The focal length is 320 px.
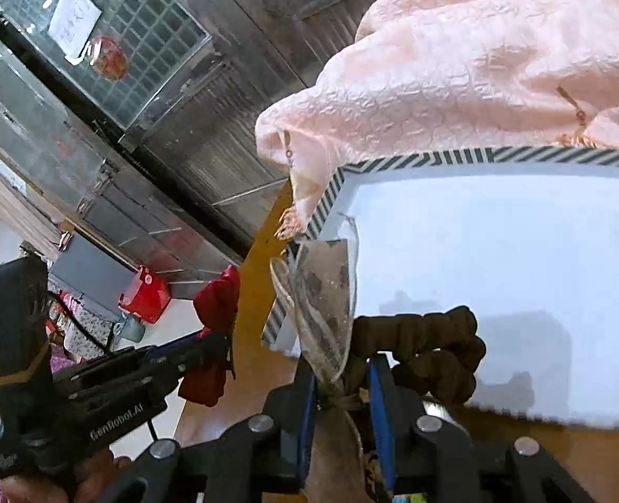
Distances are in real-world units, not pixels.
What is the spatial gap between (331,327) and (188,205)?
135.8 cm

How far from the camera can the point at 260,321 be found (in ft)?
1.227

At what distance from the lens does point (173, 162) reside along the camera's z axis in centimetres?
115.6

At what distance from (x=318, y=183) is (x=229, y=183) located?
2.827 feet

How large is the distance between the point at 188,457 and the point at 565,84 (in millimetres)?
395

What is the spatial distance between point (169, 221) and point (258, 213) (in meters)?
0.455

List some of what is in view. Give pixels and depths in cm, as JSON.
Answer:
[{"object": "leopard-print bow", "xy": [322, 299], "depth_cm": 12.4}, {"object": "brown scrunchie", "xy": [437, 341], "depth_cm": 12.2}]

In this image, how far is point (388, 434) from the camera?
0.072 metres

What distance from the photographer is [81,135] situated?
0.969 metres

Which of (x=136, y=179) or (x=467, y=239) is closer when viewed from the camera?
(x=467, y=239)

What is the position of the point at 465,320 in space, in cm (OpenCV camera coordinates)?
(6.4, 2.8, 11.9)

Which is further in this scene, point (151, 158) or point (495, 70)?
point (151, 158)

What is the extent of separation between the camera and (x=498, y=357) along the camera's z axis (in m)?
0.192

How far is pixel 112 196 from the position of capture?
1556mm

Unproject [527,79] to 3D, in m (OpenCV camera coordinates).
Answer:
(0.222, -0.190, 0.246)

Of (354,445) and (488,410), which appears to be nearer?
(354,445)

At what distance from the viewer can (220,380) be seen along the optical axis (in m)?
0.204

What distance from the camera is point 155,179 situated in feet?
4.009
